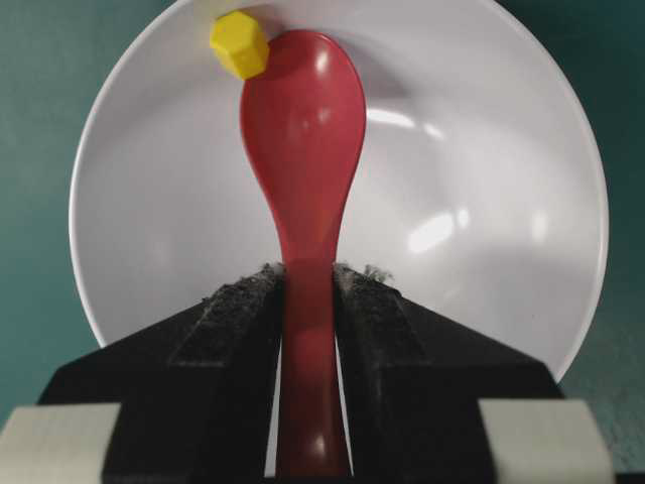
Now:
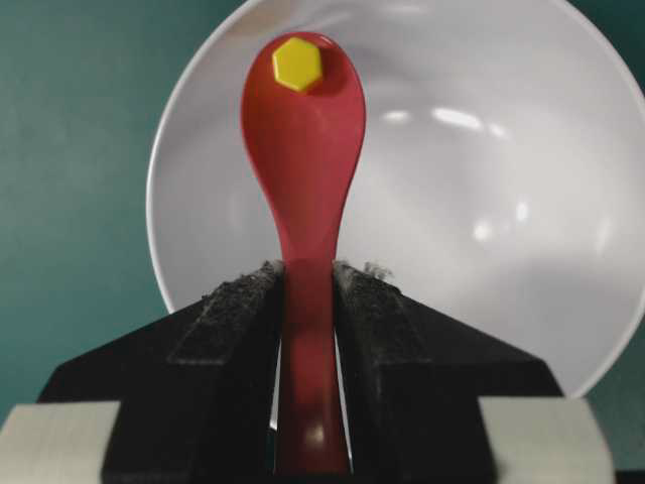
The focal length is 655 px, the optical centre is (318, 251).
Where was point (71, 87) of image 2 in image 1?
[51, 83]
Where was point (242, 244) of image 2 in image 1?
[237, 252]
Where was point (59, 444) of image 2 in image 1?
on the gripper
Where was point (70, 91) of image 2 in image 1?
[50, 88]
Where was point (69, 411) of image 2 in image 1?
on the gripper
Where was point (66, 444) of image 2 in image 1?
on the gripper
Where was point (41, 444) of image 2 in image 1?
on the gripper
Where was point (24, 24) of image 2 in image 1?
out of view
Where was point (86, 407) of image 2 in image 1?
on the gripper
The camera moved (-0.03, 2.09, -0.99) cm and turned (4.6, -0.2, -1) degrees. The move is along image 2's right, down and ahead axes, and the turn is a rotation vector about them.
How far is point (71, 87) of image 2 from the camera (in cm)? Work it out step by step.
Match in image 1: (51, 83)
Lens distortion: small
Without the rotation = (51, 83) rotated by (-4.6, 0.2, 1) degrees = (61, 134)
Shift in y = 134 − 87 = 47 px
Pixels from centre = 134 − 251 = -117 px
Depth = (focal length × move down − pixels from centre × move ahead) ÷ shift = (655 × 2.09 − (-117) × (-0.99)) ÷ 47 = (1368.95 − 115.83) ÷ 47 = 1253.12 ÷ 47 = 26.7 cm
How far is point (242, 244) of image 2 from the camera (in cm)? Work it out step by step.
Match in image 1: (237, 252)
Lens distortion: small
Without the rotation = (237, 252) rotated by (-4.6, 0.2, 1) degrees = (239, 303)
Shift in y = 303 − 244 = 59 px
Pixels from centre = 303 − 251 = 52 px
Depth = (focal length × move down − pixels from centre × move ahead) ÷ shift = (655 × 2.09 − 52 × (-0.99)) ÷ 59 = (1368.95 − (-51.48)) ÷ 59 = 1420.43 ÷ 59 = 24.1 cm
